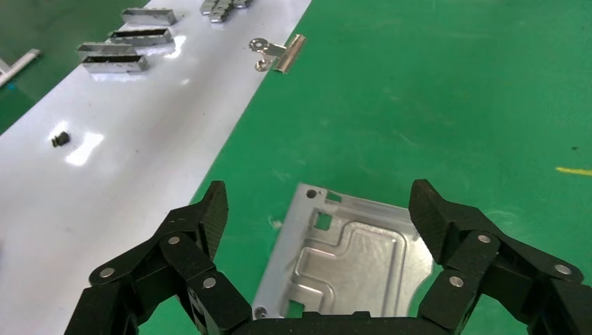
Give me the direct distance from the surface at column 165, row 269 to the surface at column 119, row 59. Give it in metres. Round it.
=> 0.43
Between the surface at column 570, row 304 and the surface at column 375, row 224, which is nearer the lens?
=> surface at column 570, row 304
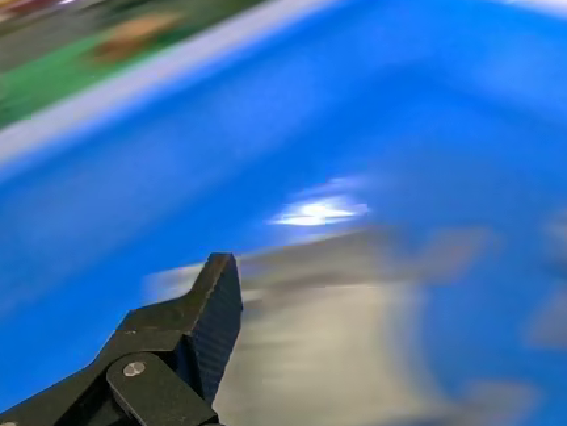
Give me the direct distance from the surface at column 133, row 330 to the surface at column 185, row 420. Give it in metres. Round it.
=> 0.03
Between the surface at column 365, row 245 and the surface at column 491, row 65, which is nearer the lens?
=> surface at column 365, row 245
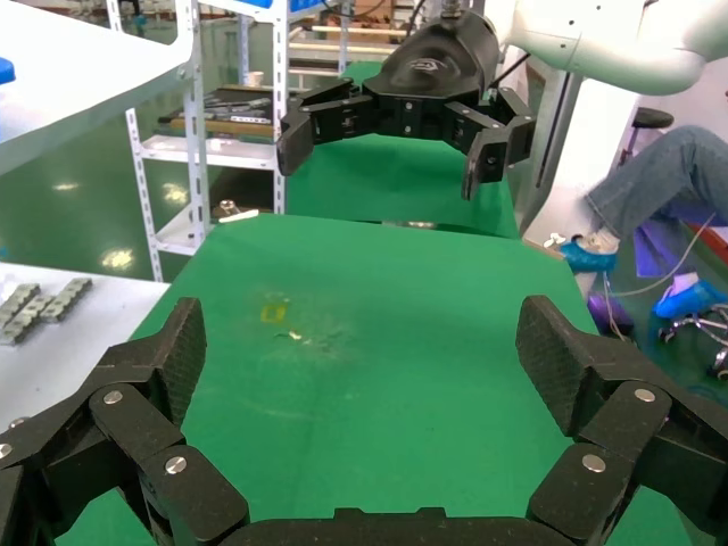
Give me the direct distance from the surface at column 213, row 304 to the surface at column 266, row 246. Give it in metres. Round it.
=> 0.16
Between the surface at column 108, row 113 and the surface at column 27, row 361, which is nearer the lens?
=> surface at column 108, row 113
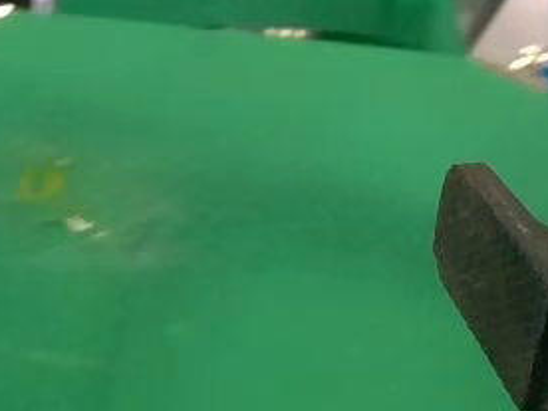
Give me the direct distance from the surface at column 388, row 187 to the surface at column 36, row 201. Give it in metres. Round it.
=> 0.27
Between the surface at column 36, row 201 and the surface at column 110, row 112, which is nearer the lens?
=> surface at column 36, row 201
